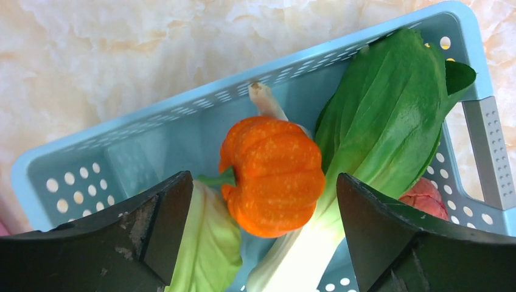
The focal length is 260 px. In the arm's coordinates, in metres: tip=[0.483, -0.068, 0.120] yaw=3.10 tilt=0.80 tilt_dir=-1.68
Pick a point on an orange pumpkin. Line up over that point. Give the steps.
Orange pumpkin: pixel (269, 163)
Where the gripper would land: (262, 179)
Error right in the picture: about 0.004 m
Error up in the picture: about 0.008 m
Picture right, in the arm's axes = (cos(yaw), sin(yaw)) = (cos(3.10), sin(3.10)) = (-0.999, 0.042)
Picture up, in the arm's axes = (-sin(yaw), cos(yaw)) = (-0.042, -0.999)
Move = error right * picture right + error up * picture up = 0.004 * (-0.999, 0.042) + 0.008 * (-0.042, -0.999) = (-0.004, -0.008) m
New position = tip + move = (0.483, -0.068) + (-0.004, -0.008) = (0.479, -0.076) m
Distance to move = sqrt((-0.004)^2 + (-0.008)^2) = 0.009 m
Lined up before the move (within 0.02 m)? 0.009 < 0.02, so yes
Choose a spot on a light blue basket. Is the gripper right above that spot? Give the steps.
Light blue basket: pixel (92, 168)
Where the gripper would land: (262, 179)
Error right in the picture: about -0.131 m
Error up in the picture: about -0.004 m
Picture right, in the arm's axes = (cos(yaw), sin(yaw)) = (cos(3.10), sin(3.10)) = (-0.999, 0.042)
Picture up, in the arm's axes = (-sin(yaw), cos(yaw)) = (-0.042, -0.999)
Move = error right * picture right + error up * picture up = -0.131 * (-0.999, 0.042) + (-0.004) * (-0.042, -0.999) = (0.131, -0.002) m
New position = tip + move = (0.483, -0.068) + (0.131, -0.002) = (0.614, -0.070) m
Distance to move = sqrt(0.131^2 + (-0.002)^2) = 0.131 m
Lined up (within 0.02 m)? 0.131 >= 0.02, so no
